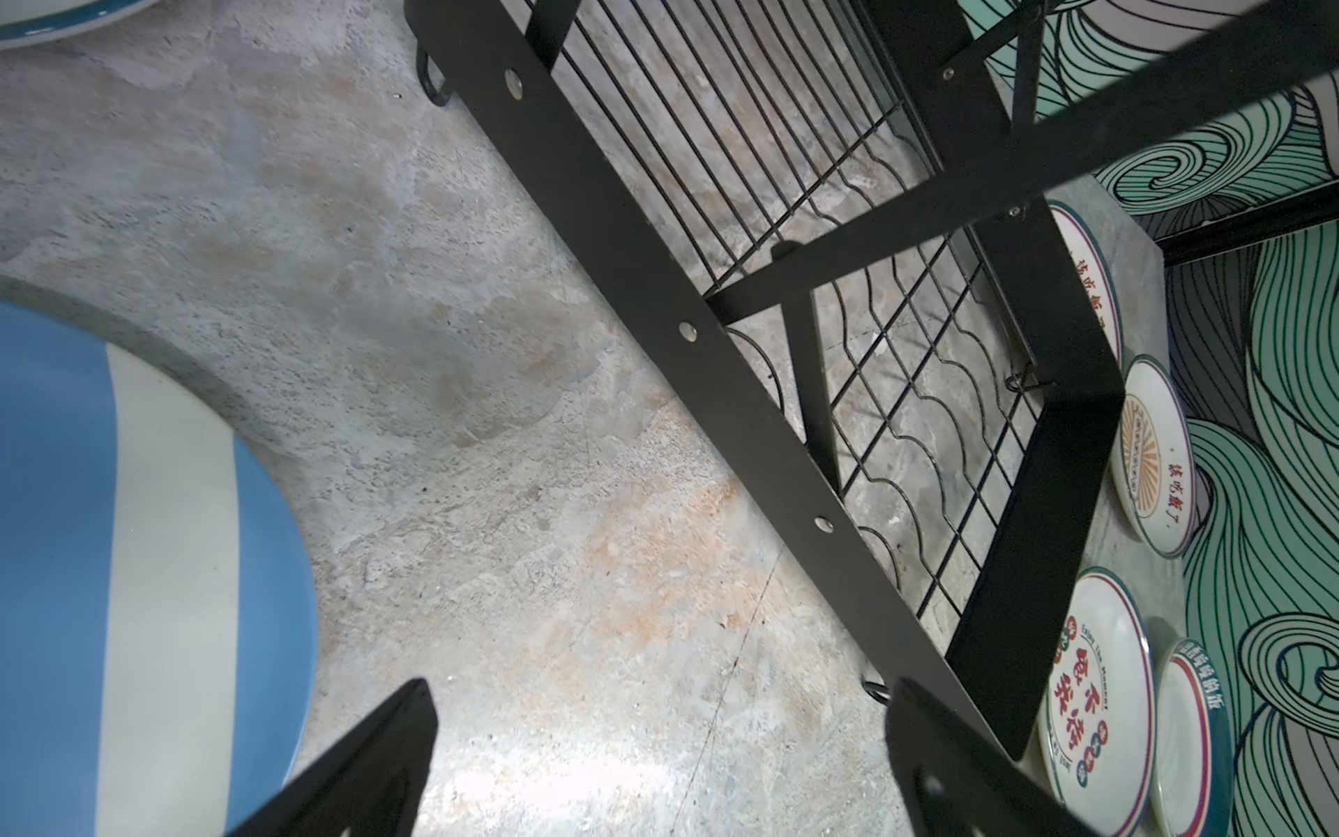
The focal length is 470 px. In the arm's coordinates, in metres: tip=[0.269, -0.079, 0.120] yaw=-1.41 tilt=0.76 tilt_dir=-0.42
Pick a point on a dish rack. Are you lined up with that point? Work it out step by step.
Dish rack: at (783, 169)
Going straight down, the gripper lands at: (526, 601)
Offset right in the image ≈ 0.140 m
Offset up in the image ≈ 0.222 m
Image right, in the arm's axes = (cos(yaw), sin(yaw)) = (cos(-1.41), sin(-1.41)) = (0.160, -0.987)
Image up, in the arm's axes = (-sin(yaw), cos(yaw)) = (0.987, 0.160)
Move = offset right · image right + offset up · image up = 0.140 · (0.160, -0.987) + 0.222 · (0.987, 0.160) = (0.242, -0.103) m
Goal = tip + move = (0.269, -0.079) + (0.242, -0.103) = (0.511, -0.182) m
Distance to move = √(0.242² + (-0.103)²) = 0.263 m
Lined up (within 0.02 m)? 0.263 ≥ 0.02, so no
